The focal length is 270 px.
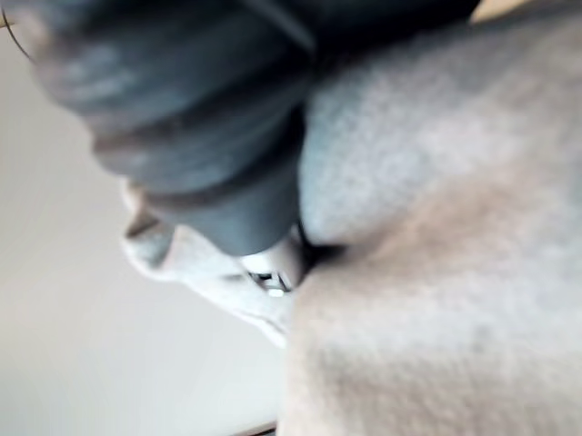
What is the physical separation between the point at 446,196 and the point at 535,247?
2.3cm

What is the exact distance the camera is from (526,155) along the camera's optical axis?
0.07 meters

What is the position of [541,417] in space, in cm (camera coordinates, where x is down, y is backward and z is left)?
(4.2, -5.8, -5.7)

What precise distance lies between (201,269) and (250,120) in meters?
0.05

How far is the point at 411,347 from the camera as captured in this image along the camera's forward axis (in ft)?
0.25

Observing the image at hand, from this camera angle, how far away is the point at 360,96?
0.07m

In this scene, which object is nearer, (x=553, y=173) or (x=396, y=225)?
(x=553, y=173)

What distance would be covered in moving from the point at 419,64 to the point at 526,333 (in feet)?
0.23

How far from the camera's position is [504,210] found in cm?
6.8

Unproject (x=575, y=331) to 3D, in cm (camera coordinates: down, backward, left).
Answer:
(2.3, -6.0, -6.6)

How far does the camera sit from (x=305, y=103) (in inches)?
3.02

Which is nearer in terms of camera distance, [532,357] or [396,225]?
[532,357]

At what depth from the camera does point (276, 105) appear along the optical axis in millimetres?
67

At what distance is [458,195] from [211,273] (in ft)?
0.25

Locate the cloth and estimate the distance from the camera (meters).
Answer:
(437, 255), 0.076 meters

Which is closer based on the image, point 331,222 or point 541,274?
point 541,274

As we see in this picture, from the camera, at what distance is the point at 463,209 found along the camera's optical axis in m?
0.07

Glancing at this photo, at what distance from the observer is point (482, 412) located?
2.55 inches
